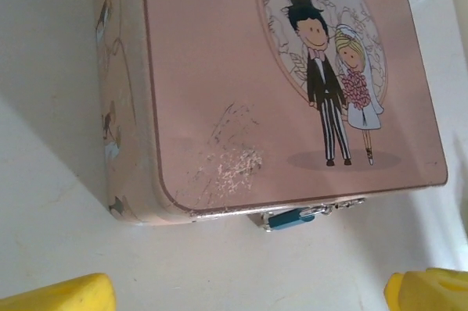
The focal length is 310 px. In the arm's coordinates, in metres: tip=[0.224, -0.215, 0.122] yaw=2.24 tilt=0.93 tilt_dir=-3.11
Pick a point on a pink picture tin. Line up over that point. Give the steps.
Pink picture tin: at (235, 89)
Where the gripper would land: (136, 271)
Offset right in the picture ≈ 0.011 m
Offset up in the picture ≈ 0.083 m
Picture right, in the arm's axes = (cos(yaw), sin(yaw)) = (cos(2.24), sin(2.24)) = (-0.620, 0.784)
Picture up, in the arm's axes = (-sin(yaw), cos(yaw)) = (-0.784, -0.620)
Move = offset right × picture right + offset up × picture up = 0.011 × (-0.620, 0.784) + 0.083 × (-0.784, -0.620) = (-0.072, -0.043) m
New position = tip + move = (0.224, -0.215) + (-0.072, -0.043) = (0.152, -0.258) m
Length of the move = √((-0.072)² + (-0.043)²) = 0.084 m
Lined up already (within 0.02 m)? 0.084 ≥ 0.02, so no
